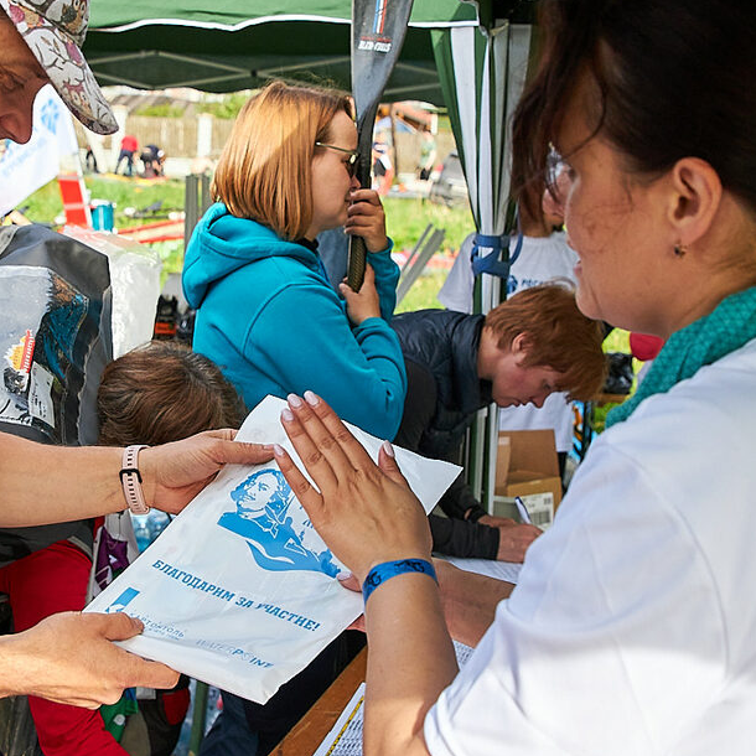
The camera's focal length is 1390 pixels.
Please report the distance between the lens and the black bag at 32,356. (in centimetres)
171.3

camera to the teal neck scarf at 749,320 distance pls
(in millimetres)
846

